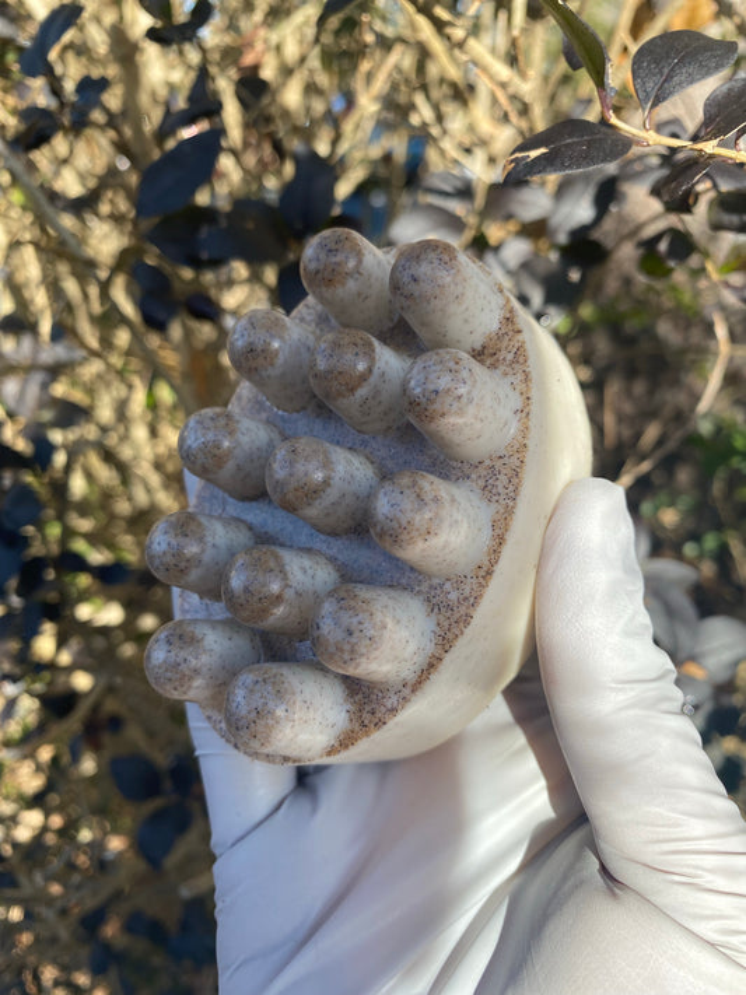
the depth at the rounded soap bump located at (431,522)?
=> Roughly 0.161 m.
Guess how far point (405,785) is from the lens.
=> Roughly 0.216 m.
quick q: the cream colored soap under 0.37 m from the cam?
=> Yes.
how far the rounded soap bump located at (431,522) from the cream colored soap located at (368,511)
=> Roughly 0.017 m.
